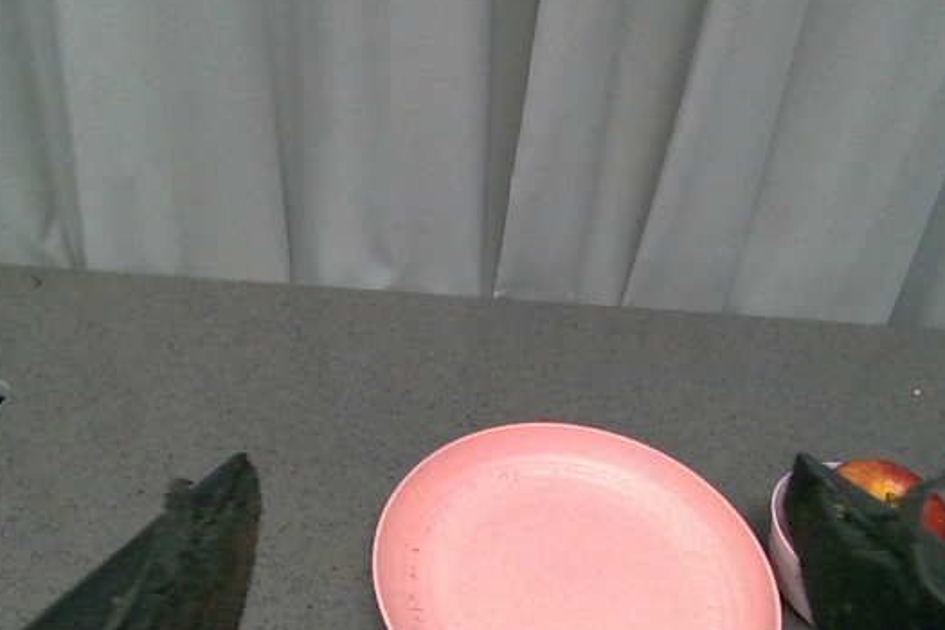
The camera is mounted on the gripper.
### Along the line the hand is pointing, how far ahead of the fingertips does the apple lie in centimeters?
23.2 centimetres.

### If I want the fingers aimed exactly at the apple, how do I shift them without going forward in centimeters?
Right: 23.9 centimetres, down: 20.0 centimetres.

